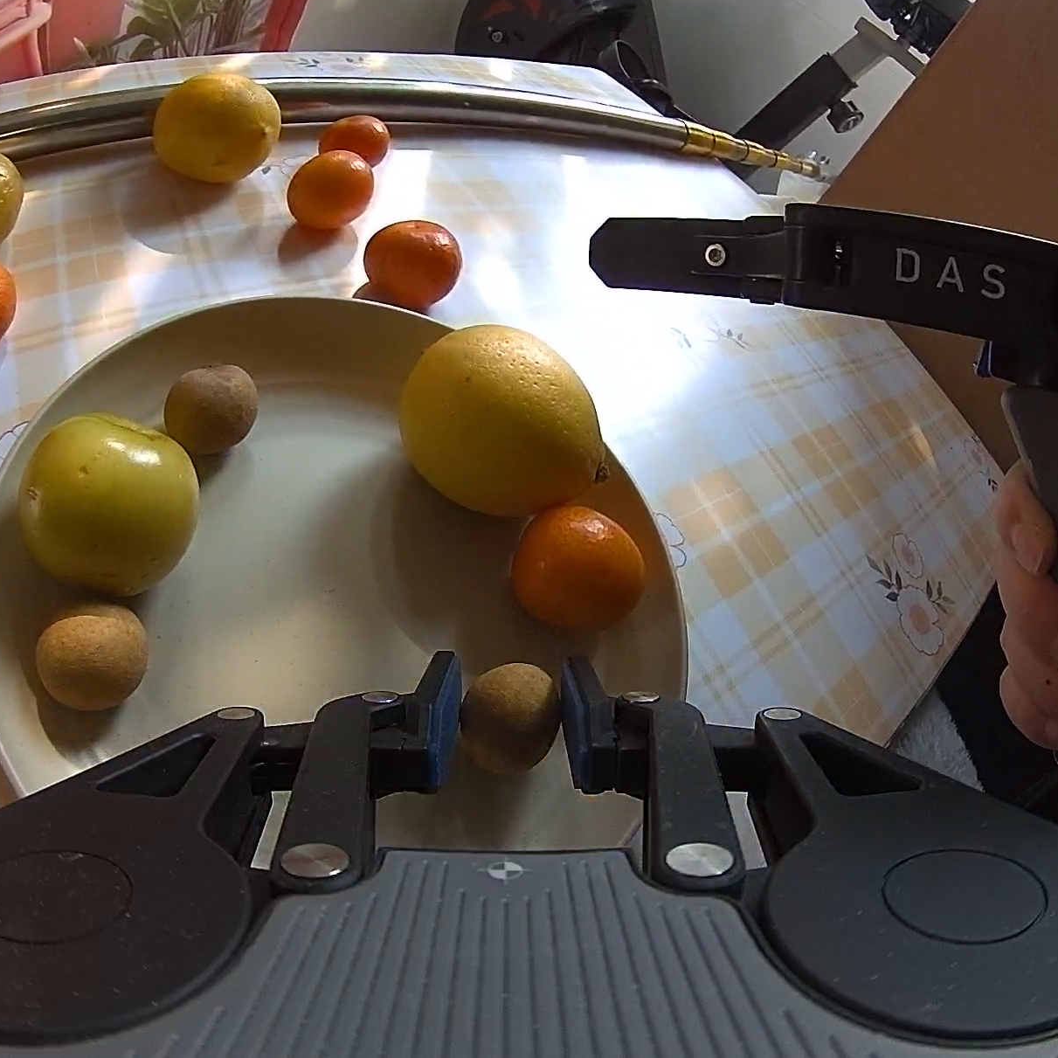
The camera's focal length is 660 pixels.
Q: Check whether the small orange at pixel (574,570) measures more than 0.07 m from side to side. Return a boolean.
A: false
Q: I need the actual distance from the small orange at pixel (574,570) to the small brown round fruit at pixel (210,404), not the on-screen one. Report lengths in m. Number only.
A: 0.111
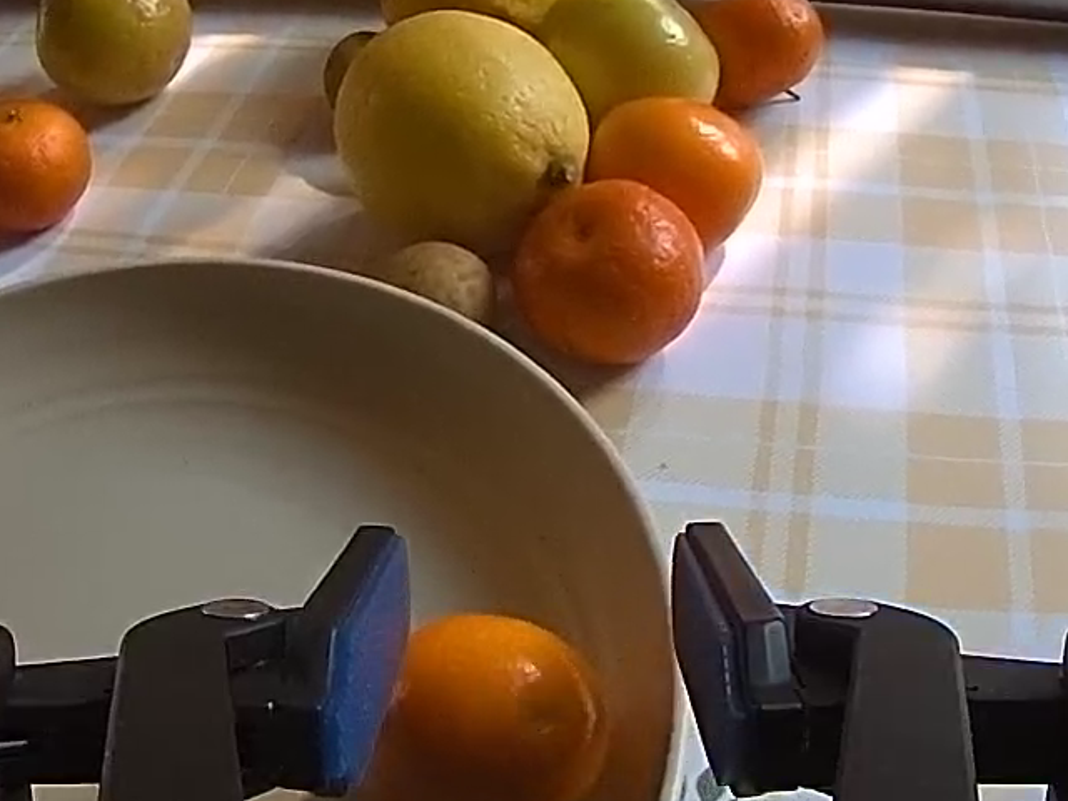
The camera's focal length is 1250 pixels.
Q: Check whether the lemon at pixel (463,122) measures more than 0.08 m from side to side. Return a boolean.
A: false
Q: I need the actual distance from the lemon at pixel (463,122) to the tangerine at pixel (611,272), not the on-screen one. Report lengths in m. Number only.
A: 0.048
